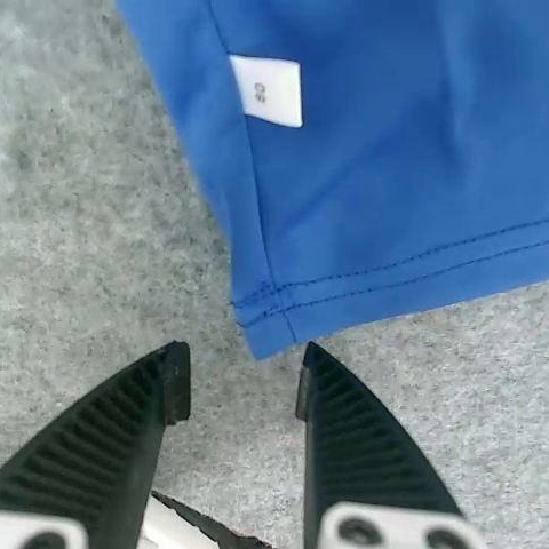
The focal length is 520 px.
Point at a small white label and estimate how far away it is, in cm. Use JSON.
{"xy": [269, 82], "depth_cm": 11.2}
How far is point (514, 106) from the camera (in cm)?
12.2
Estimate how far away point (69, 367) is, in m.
0.197
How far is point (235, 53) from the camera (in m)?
0.114
